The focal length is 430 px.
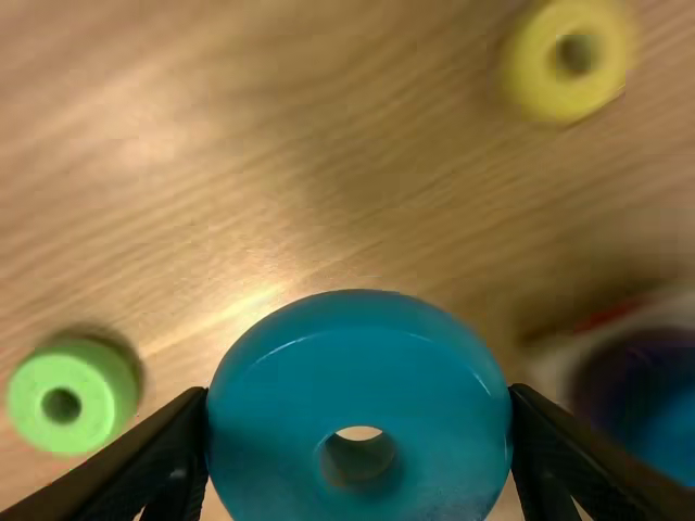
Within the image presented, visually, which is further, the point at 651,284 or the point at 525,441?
the point at 651,284

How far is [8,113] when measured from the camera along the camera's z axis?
0.179 m

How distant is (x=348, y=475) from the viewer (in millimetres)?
87

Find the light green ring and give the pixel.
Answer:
[35,396]

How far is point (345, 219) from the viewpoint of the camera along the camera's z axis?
192 mm

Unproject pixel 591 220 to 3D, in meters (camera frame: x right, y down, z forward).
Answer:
(0.111, -0.017, 0.196)

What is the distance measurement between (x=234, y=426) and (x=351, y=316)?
2.9 centimetres

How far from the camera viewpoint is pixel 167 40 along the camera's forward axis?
0.579 ft

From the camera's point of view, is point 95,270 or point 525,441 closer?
point 525,441

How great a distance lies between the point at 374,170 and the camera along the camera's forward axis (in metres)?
0.189

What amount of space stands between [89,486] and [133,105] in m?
0.167

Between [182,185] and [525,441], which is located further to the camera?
[182,185]

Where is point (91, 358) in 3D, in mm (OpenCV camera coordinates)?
(-113, 44, 184)

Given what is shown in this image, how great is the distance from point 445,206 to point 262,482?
144mm

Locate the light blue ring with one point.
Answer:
(358, 375)

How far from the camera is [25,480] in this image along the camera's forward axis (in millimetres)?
209

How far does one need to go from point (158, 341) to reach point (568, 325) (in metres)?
0.196

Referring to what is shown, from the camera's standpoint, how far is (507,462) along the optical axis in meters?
0.079

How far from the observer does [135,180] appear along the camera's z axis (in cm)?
18.6
